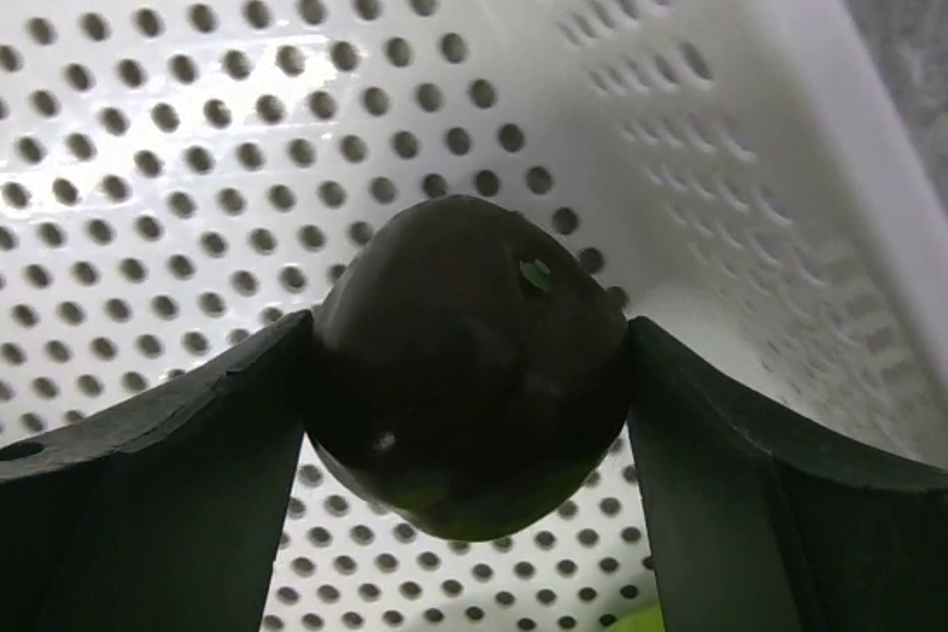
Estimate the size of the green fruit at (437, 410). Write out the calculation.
Real size ~ 5.8 cm
Endpoints: (370, 499), (562, 249)
Size in pixels = sqrt((562 - 370)**2 + (499 - 249)**2) = 315 px
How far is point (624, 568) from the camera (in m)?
0.20
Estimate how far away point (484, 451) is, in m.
0.11
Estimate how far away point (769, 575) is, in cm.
7.0
